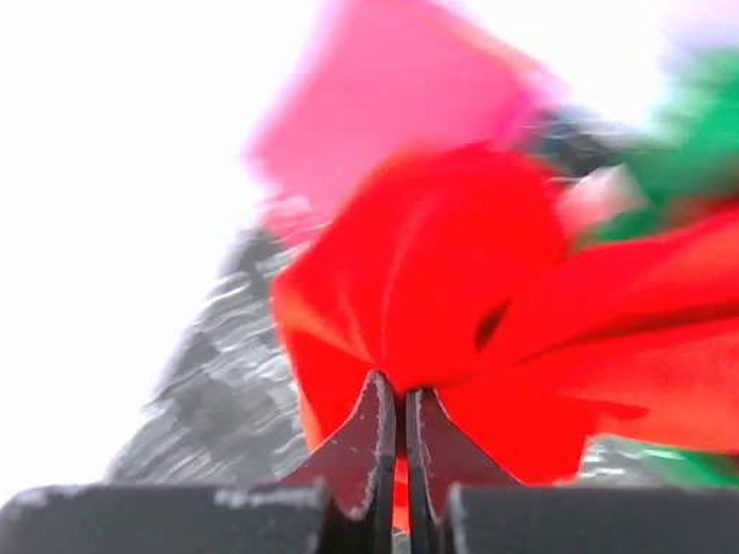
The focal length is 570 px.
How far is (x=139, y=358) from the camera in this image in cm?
67.2

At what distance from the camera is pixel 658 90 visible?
16.40 inches

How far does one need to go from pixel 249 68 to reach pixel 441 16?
0.177 metres

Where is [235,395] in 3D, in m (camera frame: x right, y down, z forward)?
(-0.150, 0.133, 0.639)

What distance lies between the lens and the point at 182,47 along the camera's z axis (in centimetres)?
46.4

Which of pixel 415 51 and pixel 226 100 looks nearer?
pixel 415 51

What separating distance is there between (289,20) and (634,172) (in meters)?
0.328

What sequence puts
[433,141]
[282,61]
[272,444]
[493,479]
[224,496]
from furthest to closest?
[272,444] > [282,61] > [433,141] > [493,479] > [224,496]

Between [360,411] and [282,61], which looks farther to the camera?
[282,61]

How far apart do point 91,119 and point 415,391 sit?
1.351 feet

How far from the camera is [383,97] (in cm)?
48.7

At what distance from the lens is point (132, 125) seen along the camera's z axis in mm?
473

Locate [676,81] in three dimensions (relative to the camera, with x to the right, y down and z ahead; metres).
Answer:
(0.226, -0.144, 0.409)

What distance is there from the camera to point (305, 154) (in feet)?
1.716

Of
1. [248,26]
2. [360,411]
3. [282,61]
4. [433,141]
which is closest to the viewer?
[360,411]

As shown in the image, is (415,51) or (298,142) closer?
(415,51)

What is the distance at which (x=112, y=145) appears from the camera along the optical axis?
471 mm

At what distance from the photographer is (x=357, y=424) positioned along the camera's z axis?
0.347ft

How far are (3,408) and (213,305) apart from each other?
0.221 metres

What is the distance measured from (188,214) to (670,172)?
442 mm

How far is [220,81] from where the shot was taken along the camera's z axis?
51.3 cm

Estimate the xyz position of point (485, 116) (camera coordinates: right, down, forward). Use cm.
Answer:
(9.1, -12.6, 44.7)

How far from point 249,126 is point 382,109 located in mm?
141
